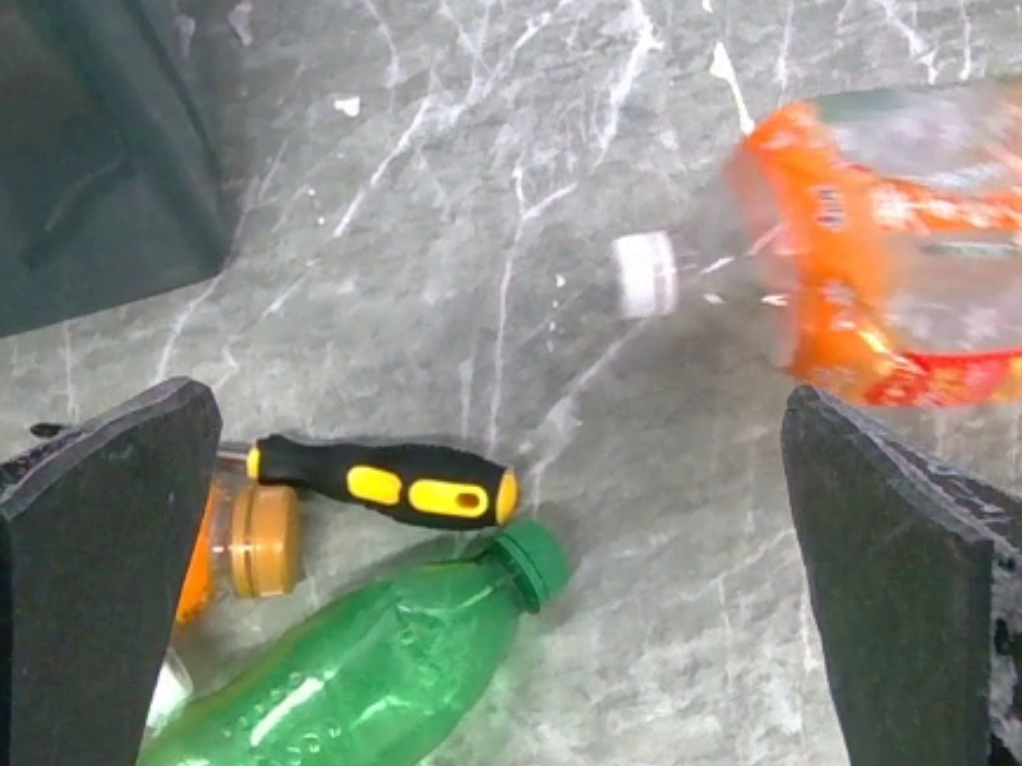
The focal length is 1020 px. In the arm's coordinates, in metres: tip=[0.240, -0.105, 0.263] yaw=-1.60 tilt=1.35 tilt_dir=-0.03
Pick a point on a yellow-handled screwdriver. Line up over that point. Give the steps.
Yellow-handled screwdriver: pixel (433, 485)
Spot straight below the gripper: (527, 636)
Offset right in the picture ≈ -0.034 m
Offset up in the picture ≈ 0.049 m
Picture right, in the arm's axes = (cos(yaw), sin(yaw)) = (cos(-1.60), sin(-1.60)) = (-0.029, -1.000)
Picture up, in the arm's axes = (-sin(yaw), cos(yaw)) = (1.000, -0.029)
Move = offset right × picture right + offset up × picture up = -0.034 × (-0.029, -1.000) + 0.049 × (1.000, -0.029) = (0.050, 0.033) m
Goal = tip + move = (0.240, -0.105) + (0.050, 0.033) = (0.290, -0.072) m
Length of the move = √(0.050² + 0.033²) = 0.060 m
Lined up to begin with (within 0.02 m)? 0.060 ≥ 0.02, so no
